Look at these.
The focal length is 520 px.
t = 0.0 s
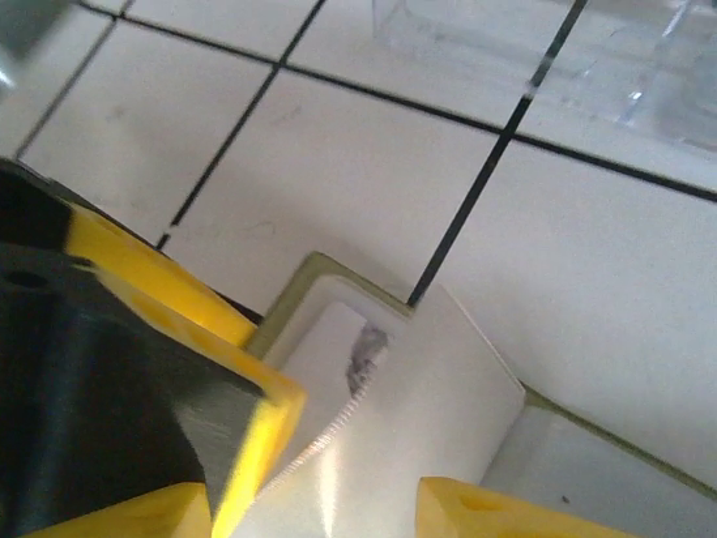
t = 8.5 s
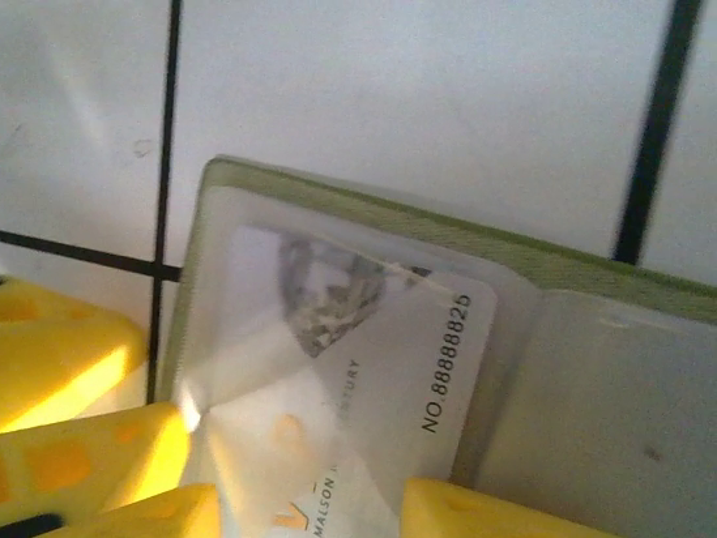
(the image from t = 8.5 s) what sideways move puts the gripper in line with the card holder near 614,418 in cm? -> 5 cm right
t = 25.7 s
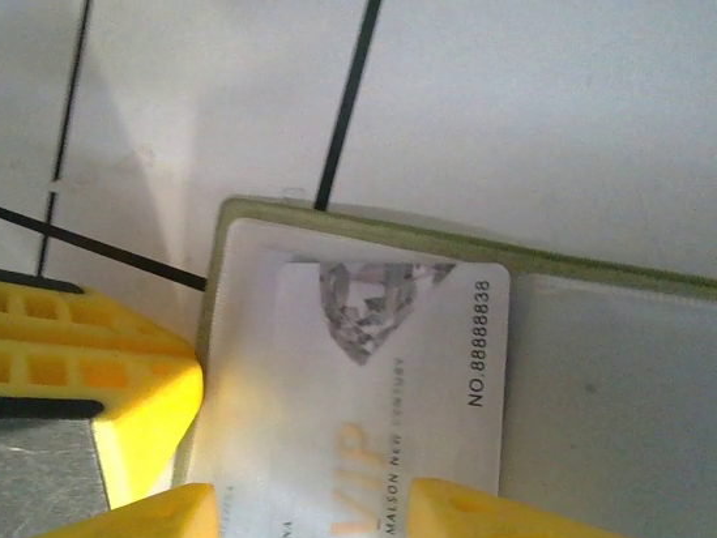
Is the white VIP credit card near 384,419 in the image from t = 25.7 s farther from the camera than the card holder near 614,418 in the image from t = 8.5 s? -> Yes
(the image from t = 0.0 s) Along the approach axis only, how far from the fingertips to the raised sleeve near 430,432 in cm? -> 5 cm
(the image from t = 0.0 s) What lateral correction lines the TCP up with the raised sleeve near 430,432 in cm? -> 3 cm right
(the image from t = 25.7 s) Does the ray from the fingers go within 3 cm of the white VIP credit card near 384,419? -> Yes
